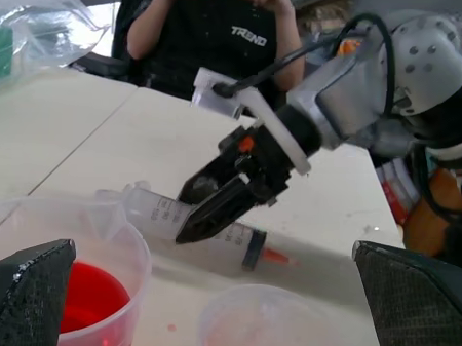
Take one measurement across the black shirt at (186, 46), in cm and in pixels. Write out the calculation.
Physical size: about 37.3 cm
Opposite edges: (135, 66), (272, 15)
Size in the image = sqrt((272 - 135)^2 + (66 - 15)^2) = 146 px
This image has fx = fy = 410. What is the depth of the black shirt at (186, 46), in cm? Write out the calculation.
Distance from the camera = focal length * physical size / size in the image = 410 * 37.3 / 146 = 104.7 cm
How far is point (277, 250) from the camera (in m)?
0.391
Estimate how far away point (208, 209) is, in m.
0.314
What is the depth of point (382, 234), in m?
0.466
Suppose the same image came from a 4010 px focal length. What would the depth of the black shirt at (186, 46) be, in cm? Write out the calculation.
Distance from the camera = focal length * physical size / size in the image = 4010 * 37.3 / 146 = 1024.5 cm
